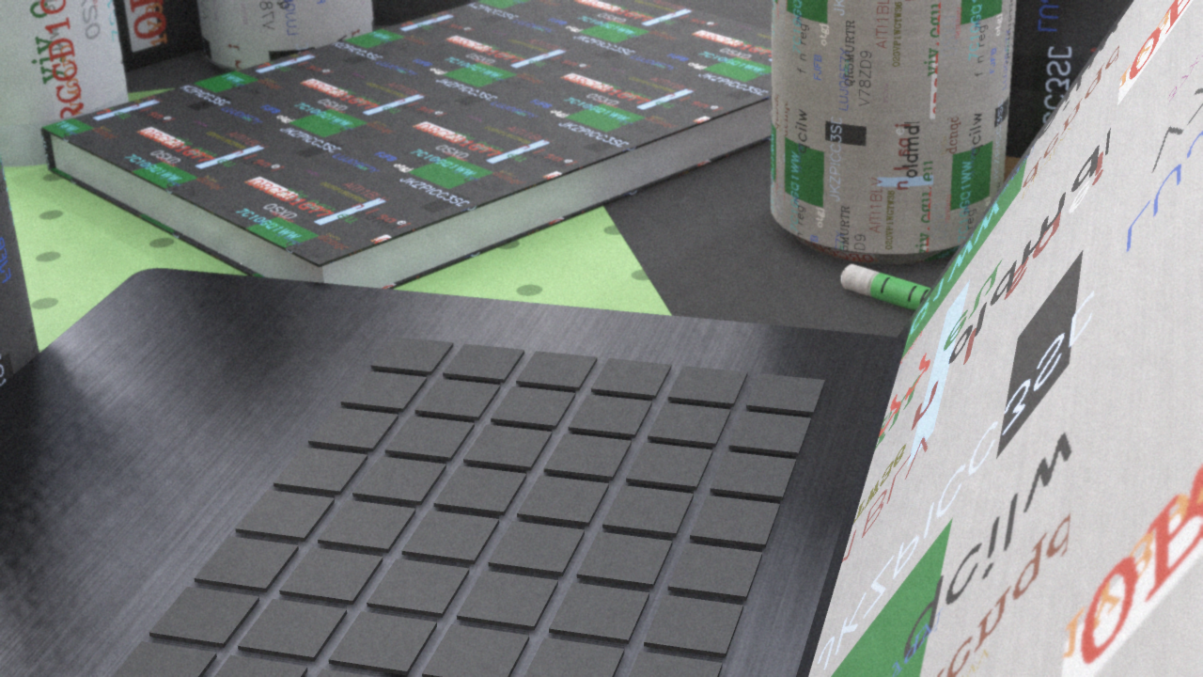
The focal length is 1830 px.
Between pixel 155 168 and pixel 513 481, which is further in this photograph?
pixel 155 168

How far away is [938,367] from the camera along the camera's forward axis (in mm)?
378

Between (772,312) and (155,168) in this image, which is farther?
(155,168)

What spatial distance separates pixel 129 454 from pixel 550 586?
4.53 inches

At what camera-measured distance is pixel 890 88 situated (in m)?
0.500

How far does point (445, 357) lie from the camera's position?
1.509 feet

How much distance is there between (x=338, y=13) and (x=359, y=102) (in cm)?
8.3

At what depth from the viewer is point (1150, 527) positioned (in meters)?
0.196

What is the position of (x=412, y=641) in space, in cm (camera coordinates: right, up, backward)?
(-3.6, -5.8, -35.3)

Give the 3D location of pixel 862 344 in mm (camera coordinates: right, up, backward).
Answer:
(65, -2, -459)

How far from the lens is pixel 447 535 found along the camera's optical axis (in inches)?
15.18

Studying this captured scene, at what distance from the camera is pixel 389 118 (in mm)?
605

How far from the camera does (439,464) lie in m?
0.412

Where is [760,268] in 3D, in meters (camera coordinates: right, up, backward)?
(0.046, 0.020, -0.531)

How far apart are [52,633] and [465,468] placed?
0.096 metres

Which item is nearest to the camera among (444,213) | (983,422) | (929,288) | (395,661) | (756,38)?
(983,422)

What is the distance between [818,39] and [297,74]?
222mm

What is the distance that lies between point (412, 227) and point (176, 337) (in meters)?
0.081

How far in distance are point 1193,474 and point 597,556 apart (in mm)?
197

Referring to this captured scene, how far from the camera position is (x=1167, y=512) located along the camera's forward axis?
0.634ft

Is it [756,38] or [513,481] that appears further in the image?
[756,38]

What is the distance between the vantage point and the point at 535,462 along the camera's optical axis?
41.2cm

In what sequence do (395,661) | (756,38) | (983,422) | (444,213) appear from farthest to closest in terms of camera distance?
(756,38) > (444,213) > (395,661) > (983,422)
